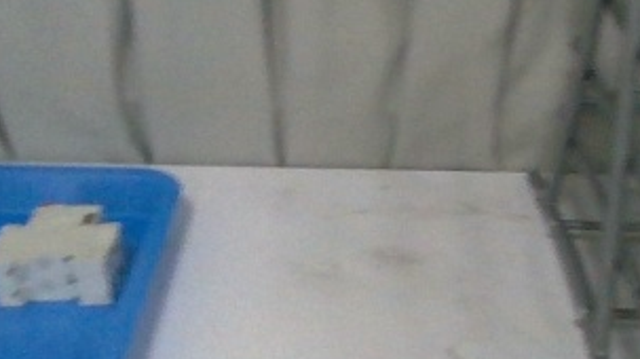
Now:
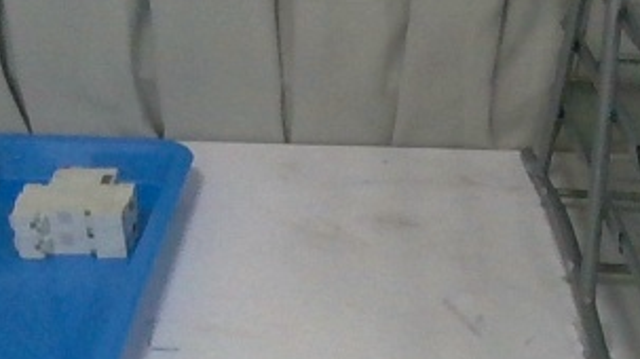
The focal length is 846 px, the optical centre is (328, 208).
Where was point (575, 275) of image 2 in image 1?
[587, 322]
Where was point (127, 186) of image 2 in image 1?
[111, 227]
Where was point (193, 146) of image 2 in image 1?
[182, 173]
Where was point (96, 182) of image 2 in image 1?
[77, 223]
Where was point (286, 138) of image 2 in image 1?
[279, 161]
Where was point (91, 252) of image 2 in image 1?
[73, 298]
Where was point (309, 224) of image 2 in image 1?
[304, 262]
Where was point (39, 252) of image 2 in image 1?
[17, 299]
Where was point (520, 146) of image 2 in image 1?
[527, 169]
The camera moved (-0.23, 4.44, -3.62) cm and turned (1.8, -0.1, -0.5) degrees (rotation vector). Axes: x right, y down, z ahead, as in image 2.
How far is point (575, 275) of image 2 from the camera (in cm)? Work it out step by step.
Match in image 1: (587, 322)
Lens distortion: small
With the camera's turn undone = (587, 322) rotated by (-1.8, 0.1, 0.5) degrees = (589, 352)
Shift in y = 352 − 275 = 77 px
Pixels from centre = 352 − 208 = 144 px
Depth = (focal length × move down − pixels from centre × move ahead) / shift = (846 × 4.44 − 144 × (-3.62)) / 77 = (3756.24 − (-521.28)) / 77 = 4277.52 / 77 = 55.6 cm
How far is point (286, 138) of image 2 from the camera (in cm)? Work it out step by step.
Match in image 1: (279, 161)
Lens distortion: small
With the camera's turn undone = (279, 161) rotated by (-1.8, 0.1, 0.5) degrees = (281, 187)
Shift in y = 187 − 138 = 49 px
Pixels from centre = 187 − 208 = -21 px
Depth = (focal length × move down − pixels from centre × move ahead) / shift = (846 × 4.44 − (-21) × (-3.62)) / 49 = (3756.24 − 76.02) / 49 = 3680.22 / 49 = 75.1 cm
